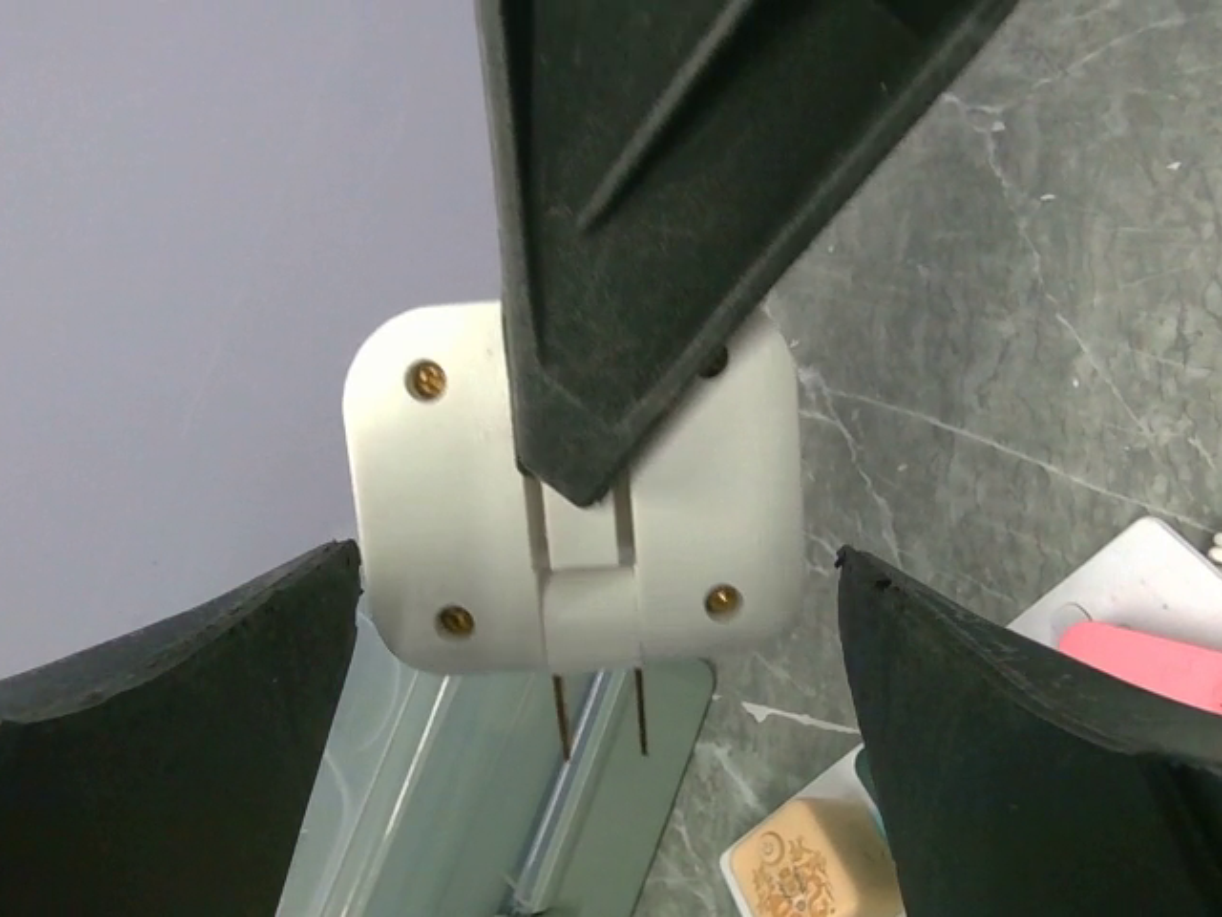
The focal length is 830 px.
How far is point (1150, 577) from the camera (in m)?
0.37
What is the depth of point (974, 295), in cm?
51.8
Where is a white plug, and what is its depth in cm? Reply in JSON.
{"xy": [522, 581], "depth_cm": 12.2}
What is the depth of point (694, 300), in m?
0.10
